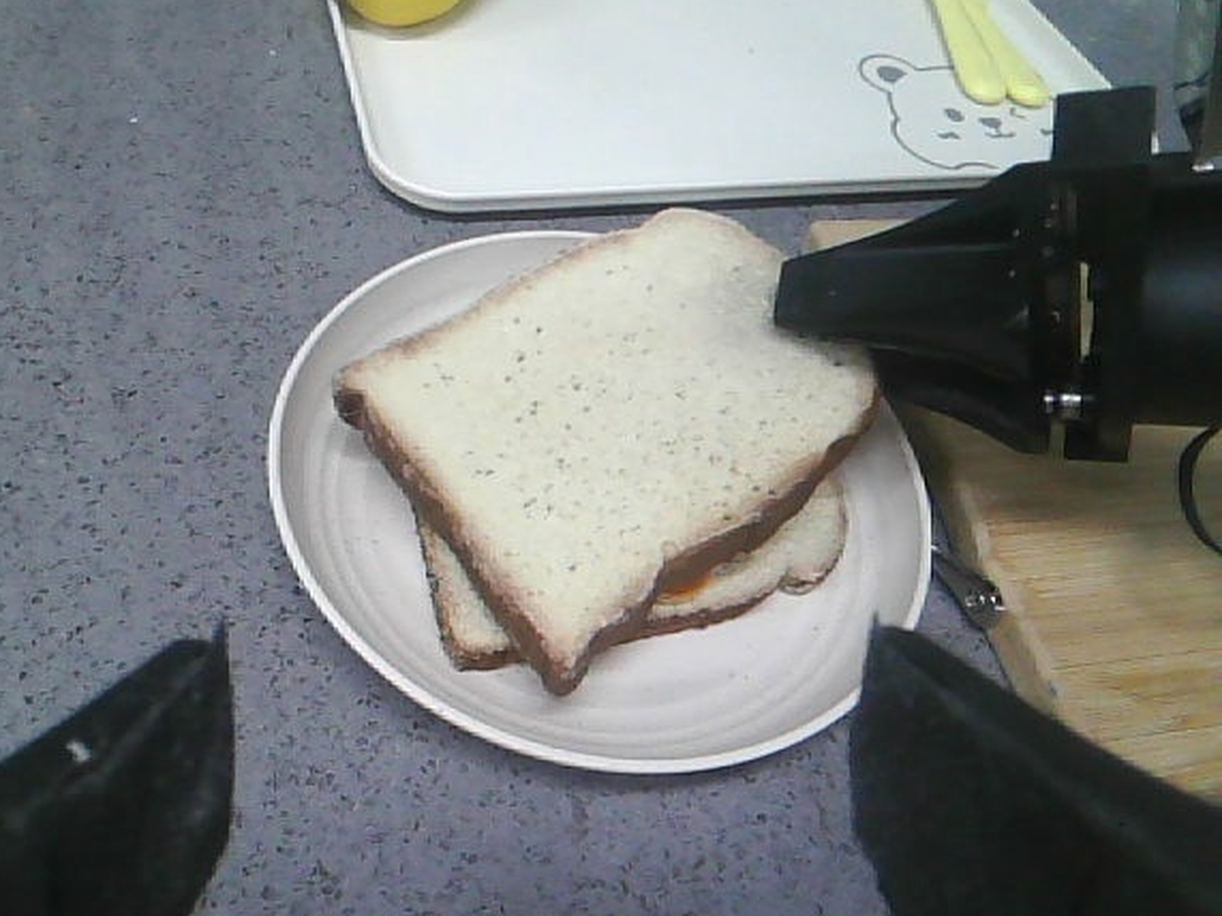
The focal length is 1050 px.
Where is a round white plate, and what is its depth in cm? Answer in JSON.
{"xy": [730, 694], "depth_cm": 29.2}
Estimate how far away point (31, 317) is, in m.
0.35
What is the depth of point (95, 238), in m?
0.37
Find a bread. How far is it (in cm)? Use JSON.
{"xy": [606, 429], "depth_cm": 28.8}
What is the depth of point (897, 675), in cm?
9.5
